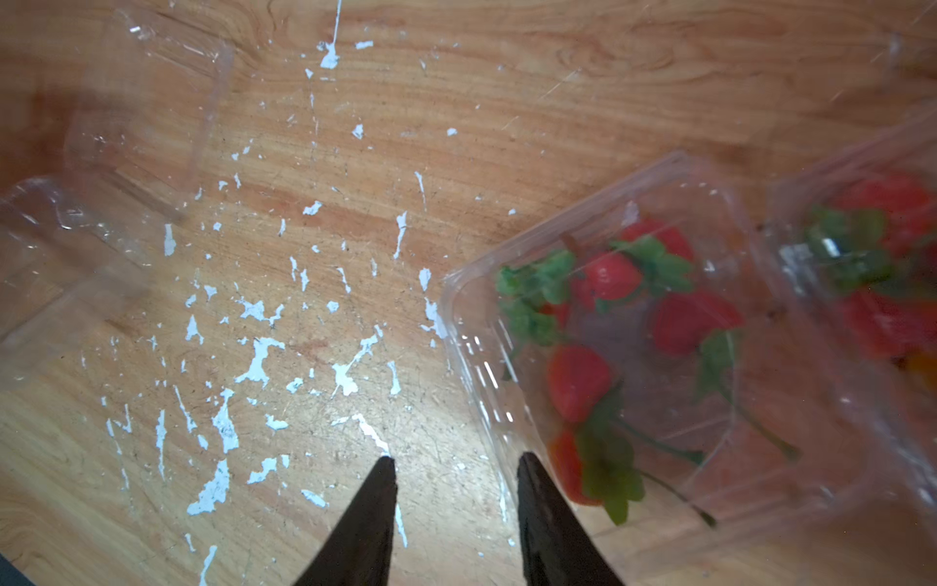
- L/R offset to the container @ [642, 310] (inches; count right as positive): +3
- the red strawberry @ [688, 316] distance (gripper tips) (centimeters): 10
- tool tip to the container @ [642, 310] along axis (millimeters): 51
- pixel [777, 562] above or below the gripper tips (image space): below
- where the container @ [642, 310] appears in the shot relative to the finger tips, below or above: above
